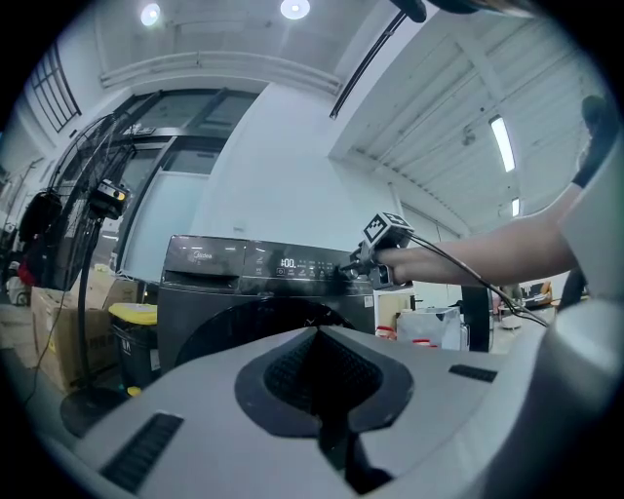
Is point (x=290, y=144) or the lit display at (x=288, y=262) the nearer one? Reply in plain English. The lit display at (x=288, y=262) is closest.
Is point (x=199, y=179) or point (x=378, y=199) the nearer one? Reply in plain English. Point (x=199, y=179) is closest.
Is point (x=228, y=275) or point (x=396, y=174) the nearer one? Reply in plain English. Point (x=228, y=275) is closest.
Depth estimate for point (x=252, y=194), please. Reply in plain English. Point (x=252, y=194) sits about 117 cm away.
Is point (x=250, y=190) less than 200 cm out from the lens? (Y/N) Y
